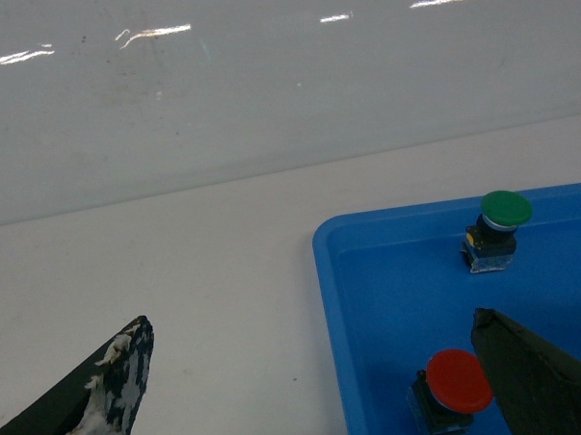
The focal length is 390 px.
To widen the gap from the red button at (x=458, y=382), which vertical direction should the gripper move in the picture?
up

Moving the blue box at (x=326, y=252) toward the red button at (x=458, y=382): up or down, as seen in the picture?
down

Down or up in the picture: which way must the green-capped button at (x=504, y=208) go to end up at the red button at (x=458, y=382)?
down

